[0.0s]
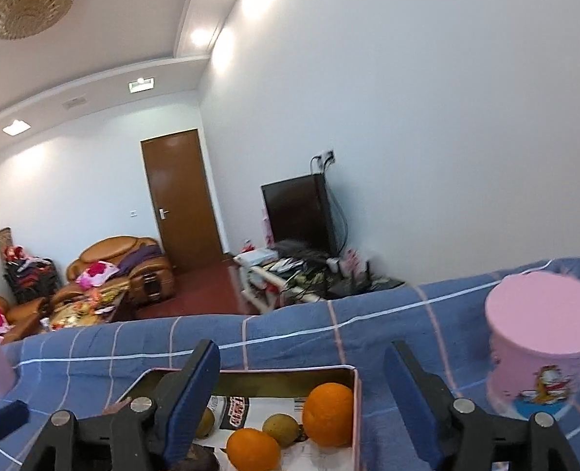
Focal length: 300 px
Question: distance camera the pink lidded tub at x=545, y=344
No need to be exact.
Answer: 0.1 metres

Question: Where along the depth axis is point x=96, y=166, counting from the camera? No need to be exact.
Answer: 3.7 metres

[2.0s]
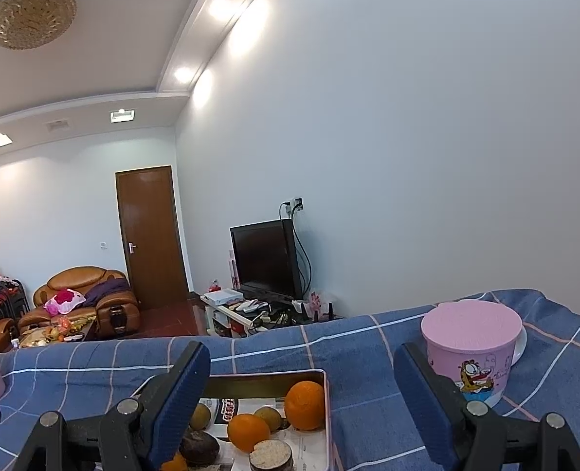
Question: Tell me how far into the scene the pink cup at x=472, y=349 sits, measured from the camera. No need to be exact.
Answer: 0.2 metres

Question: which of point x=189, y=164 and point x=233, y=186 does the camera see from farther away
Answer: Point x=189, y=164

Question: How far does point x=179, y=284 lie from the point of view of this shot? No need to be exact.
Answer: 4.3 metres

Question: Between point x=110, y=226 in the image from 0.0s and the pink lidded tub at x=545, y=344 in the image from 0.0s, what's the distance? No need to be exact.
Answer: 4.6 metres

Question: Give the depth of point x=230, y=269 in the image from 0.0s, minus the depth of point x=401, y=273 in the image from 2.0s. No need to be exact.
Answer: 2.8 metres

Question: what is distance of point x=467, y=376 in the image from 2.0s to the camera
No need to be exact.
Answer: 0.2 metres

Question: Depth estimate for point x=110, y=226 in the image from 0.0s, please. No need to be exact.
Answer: 3.8 metres

